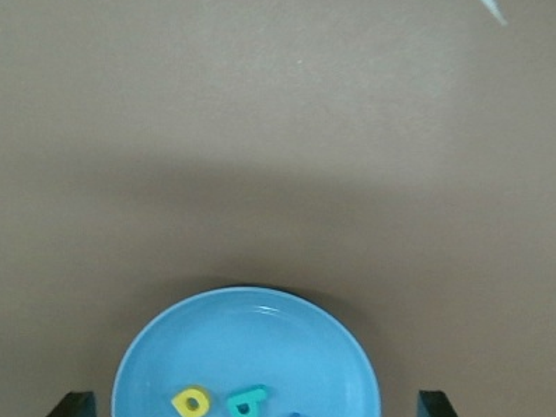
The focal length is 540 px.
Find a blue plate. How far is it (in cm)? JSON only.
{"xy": [275, 386], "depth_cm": 42.2}
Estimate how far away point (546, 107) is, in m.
0.398
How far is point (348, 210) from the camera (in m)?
0.408
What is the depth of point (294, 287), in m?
0.416
